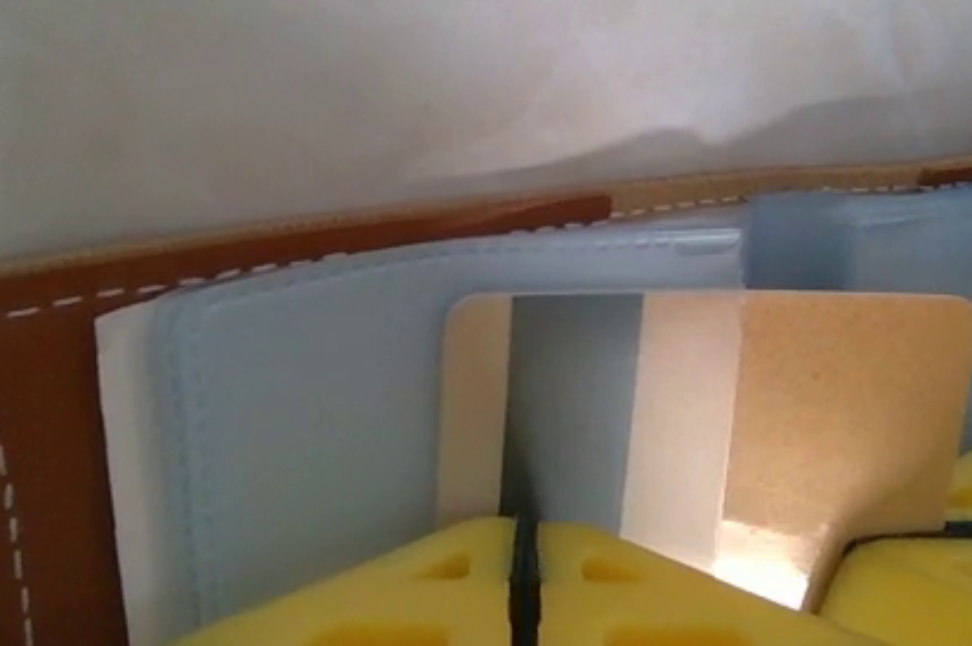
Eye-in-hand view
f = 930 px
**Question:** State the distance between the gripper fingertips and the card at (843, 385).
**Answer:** 1.4 inches

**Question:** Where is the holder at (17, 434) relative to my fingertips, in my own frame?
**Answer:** left by 1.5 inches, up by 1.1 inches and back by 0.5 inches

